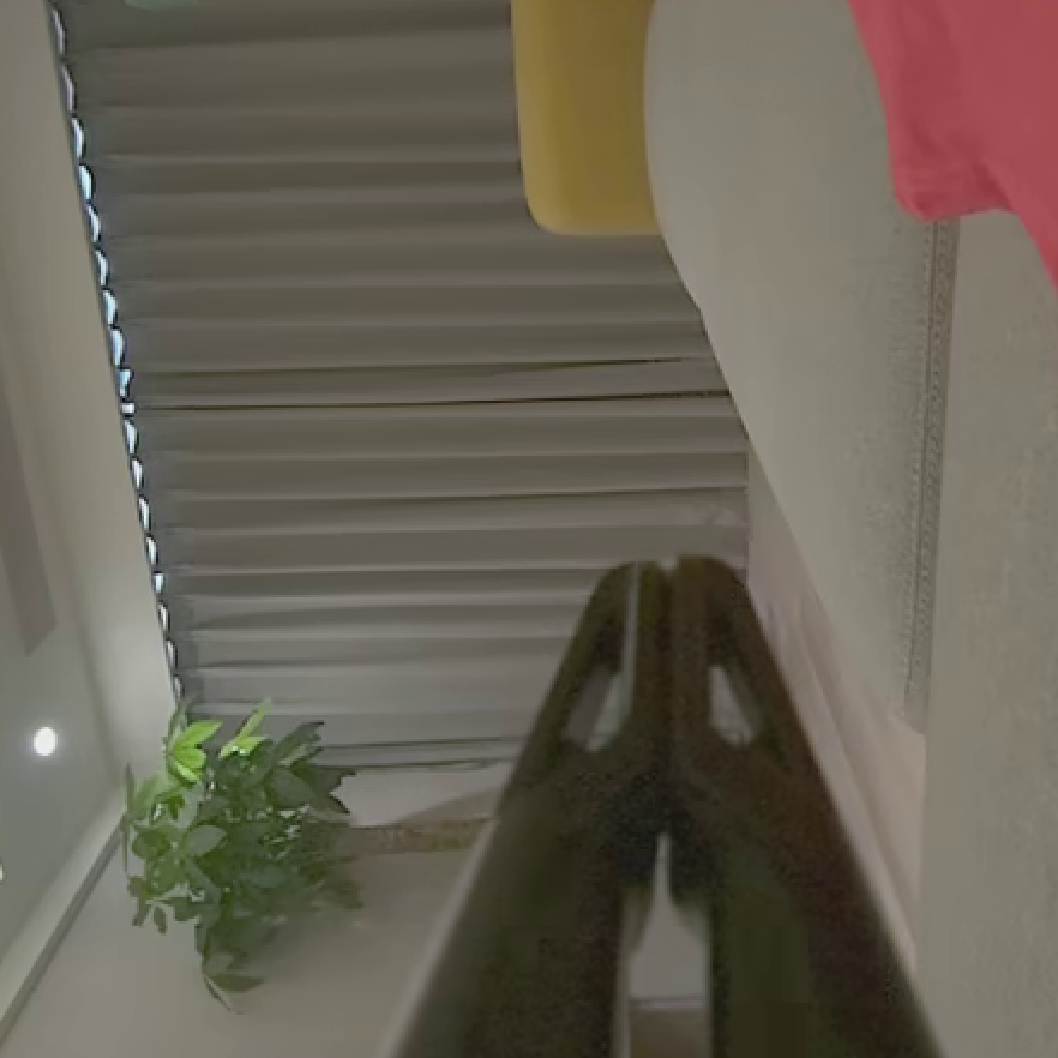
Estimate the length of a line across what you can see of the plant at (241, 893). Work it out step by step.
Real span ≈ 69.8 cm
Edges: (226, 740), (251, 986)
Span in pixels = √((251 - 226)² + (986 - 740)²) = 247 px
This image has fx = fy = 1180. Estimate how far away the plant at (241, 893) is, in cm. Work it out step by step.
Depth = focal length × real span / span in pixels = 1180 × 69.8 / 247 = 333.5 cm
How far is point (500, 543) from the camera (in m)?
3.95
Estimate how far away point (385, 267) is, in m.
3.61
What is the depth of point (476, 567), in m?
3.98
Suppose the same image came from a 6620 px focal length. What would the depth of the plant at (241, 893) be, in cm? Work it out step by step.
Depth = focal length × real span / span in pixels = 6620 × 69.8 / 247 = 1870.8 cm
